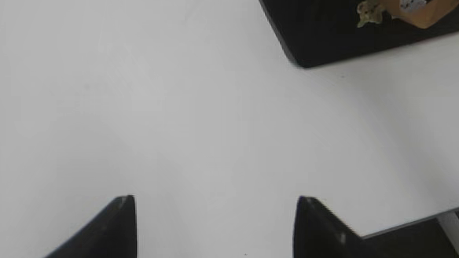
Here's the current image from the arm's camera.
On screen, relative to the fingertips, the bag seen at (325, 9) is higher.
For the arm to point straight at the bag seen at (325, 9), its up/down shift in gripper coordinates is 4.5 cm up.
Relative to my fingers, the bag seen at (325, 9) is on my right.
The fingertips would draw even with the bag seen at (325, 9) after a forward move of 27.5 cm.
